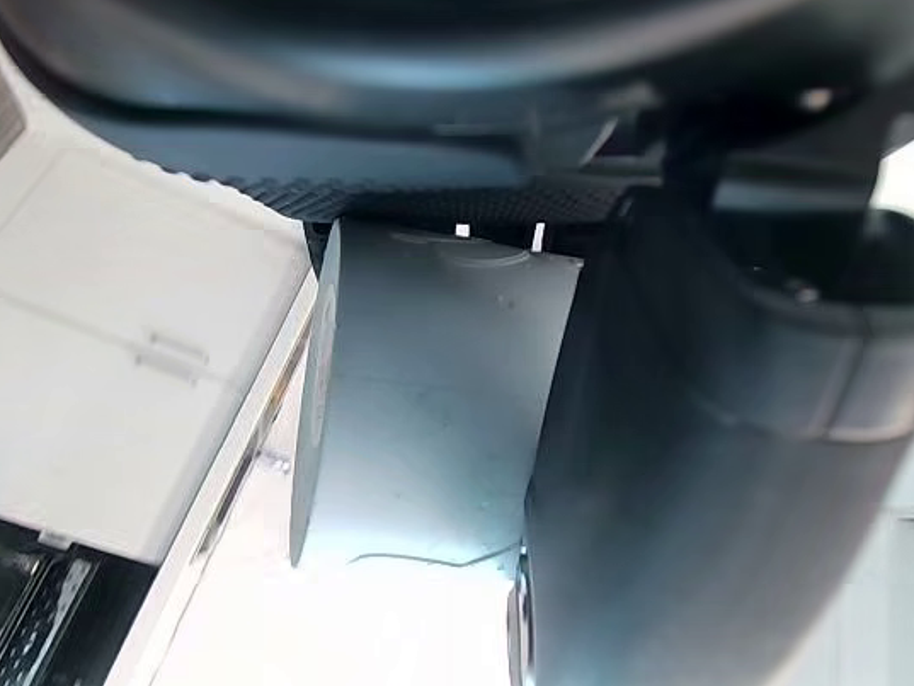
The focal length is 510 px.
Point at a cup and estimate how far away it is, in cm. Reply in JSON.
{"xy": [429, 416], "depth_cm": 8.0}
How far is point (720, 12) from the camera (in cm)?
3.8
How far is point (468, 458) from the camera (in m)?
0.081
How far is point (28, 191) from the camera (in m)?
1.176
